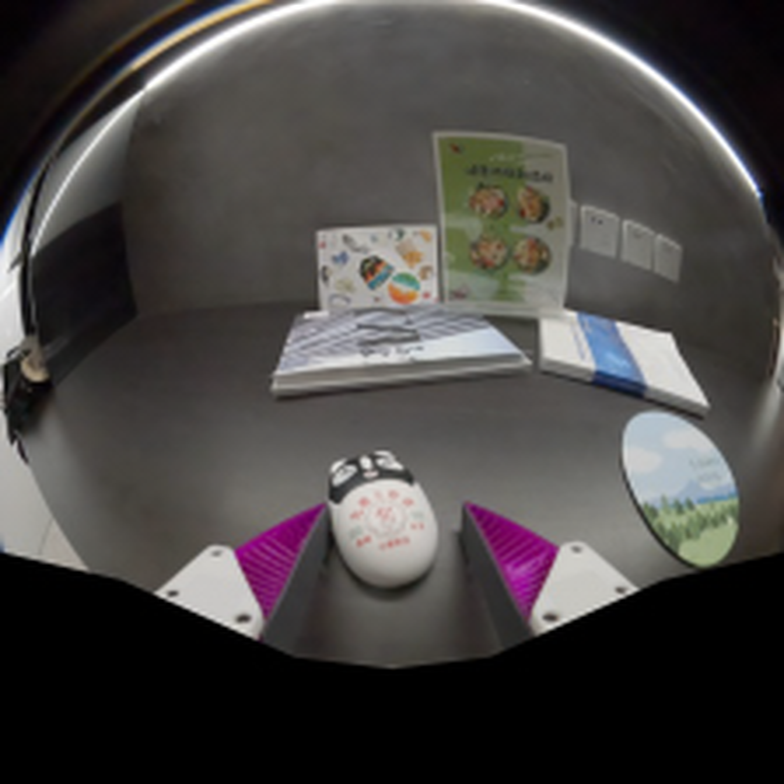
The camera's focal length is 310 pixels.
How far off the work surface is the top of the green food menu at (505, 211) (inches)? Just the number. 12.2
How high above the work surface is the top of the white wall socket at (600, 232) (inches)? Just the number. 9.1
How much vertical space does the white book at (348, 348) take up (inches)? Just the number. 0.8
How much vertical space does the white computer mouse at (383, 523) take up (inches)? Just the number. 2.2
